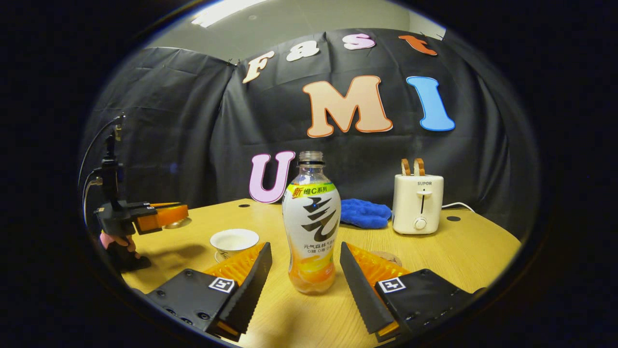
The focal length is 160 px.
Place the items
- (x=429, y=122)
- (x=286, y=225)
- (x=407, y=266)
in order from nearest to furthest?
(x=286, y=225), (x=407, y=266), (x=429, y=122)

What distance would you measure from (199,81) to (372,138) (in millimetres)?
1401

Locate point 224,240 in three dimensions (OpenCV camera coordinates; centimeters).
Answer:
(-15.1, 12.5, 22.2)

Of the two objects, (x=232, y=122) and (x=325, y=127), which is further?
(x=232, y=122)

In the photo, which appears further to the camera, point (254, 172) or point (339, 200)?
point (254, 172)

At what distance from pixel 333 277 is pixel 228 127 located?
3.769ft

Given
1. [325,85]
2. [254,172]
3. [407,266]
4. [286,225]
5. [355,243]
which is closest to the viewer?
[286,225]

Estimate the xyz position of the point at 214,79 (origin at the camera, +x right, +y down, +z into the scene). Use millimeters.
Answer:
(-837, -977, 885)

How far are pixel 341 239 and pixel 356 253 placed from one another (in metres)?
0.27

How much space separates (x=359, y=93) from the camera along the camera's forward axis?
58.5 cm

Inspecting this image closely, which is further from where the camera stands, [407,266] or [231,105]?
[231,105]

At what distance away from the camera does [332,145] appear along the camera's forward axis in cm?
67.6

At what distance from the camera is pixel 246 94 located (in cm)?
92.0

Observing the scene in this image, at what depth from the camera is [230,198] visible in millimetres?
978

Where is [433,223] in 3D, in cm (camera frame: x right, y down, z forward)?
(31.1, 12.9, 27.9)

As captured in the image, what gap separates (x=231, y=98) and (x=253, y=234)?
1178 mm

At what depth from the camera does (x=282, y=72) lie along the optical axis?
773 millimetres

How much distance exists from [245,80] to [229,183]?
94.4cm

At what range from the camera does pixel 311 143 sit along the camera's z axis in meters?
0.72

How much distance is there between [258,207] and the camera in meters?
0.69

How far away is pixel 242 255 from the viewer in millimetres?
107

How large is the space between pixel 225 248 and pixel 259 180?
2.250ft

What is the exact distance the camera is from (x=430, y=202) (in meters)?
0.28
